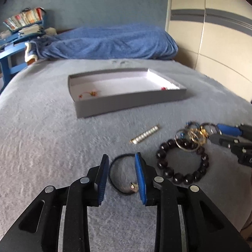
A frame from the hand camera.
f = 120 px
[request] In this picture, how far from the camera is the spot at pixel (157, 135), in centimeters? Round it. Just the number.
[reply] 19
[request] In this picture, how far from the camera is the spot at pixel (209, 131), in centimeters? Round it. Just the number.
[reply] 21
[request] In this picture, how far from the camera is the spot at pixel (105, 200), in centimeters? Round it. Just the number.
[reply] 11
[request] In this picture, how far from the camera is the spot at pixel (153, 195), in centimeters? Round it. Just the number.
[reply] 6
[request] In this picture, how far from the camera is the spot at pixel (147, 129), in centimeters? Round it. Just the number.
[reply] 20
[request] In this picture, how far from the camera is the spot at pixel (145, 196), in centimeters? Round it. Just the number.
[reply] 6
